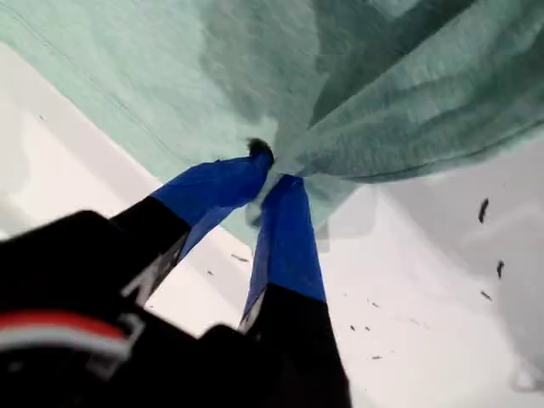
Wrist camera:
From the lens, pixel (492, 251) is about 18 centimeters away.
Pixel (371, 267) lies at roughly 21 centimeters from the camera.
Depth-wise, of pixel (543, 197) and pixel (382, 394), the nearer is pixel (543, 197).
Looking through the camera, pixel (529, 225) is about 16 centimeters away.
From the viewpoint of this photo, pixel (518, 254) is 17 centimeters away.
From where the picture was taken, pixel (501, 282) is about 19 centimeters away.
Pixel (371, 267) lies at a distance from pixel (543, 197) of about 8 centimeters.
